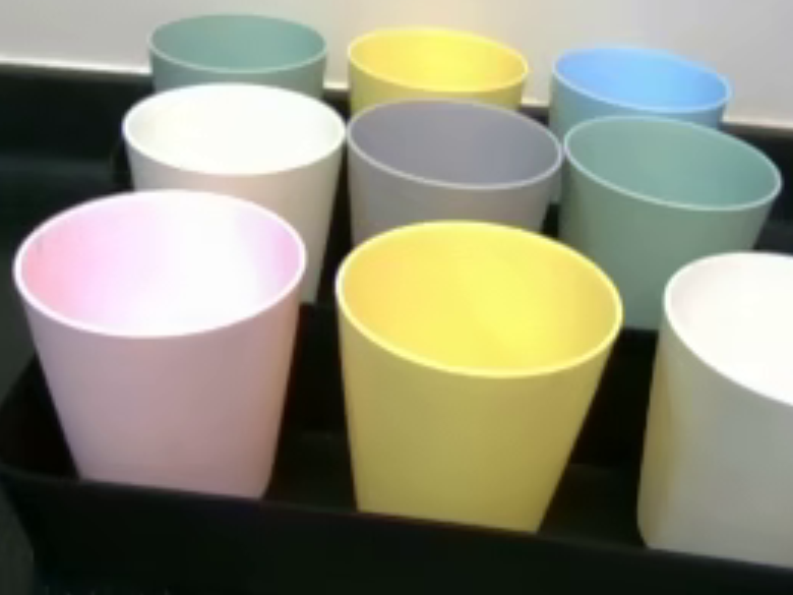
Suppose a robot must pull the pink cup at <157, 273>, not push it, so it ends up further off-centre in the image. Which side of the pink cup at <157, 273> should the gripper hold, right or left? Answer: left
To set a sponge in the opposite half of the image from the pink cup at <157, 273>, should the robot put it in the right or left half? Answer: right
